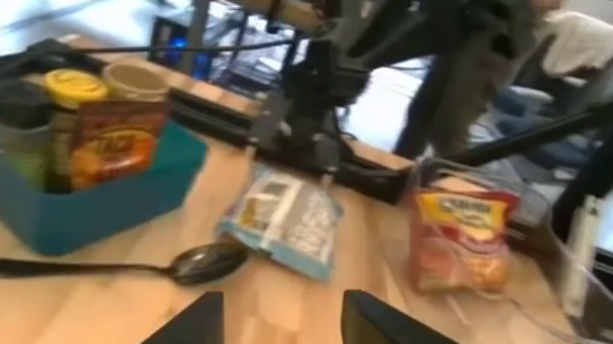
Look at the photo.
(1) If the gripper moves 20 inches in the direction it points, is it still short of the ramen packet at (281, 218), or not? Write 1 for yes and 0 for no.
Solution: 0
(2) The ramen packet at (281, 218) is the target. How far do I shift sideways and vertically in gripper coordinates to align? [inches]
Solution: Right: 0.8 inches, down: 3.5 inches
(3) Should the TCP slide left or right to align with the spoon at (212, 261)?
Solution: Left
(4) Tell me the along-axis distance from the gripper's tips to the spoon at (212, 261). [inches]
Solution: 10.5 inches
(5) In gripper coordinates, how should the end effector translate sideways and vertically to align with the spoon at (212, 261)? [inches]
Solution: Left: 1.6 inches, down: 4.1 inches
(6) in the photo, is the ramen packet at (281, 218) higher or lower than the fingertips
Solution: Higher
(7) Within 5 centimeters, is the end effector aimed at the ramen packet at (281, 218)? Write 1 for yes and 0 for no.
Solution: 0
